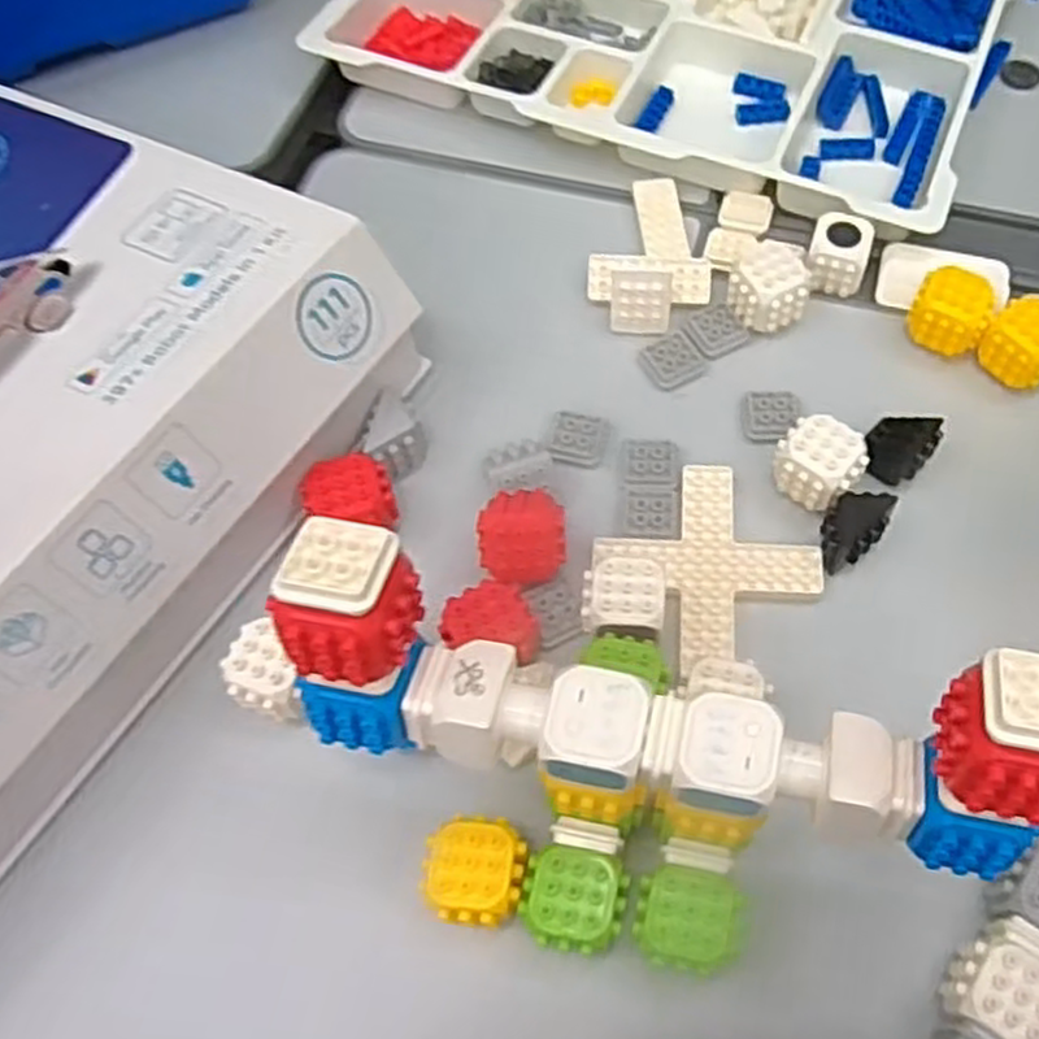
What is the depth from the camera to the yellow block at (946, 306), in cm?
48.7
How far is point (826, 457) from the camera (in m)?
0.429
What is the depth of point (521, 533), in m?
0.405
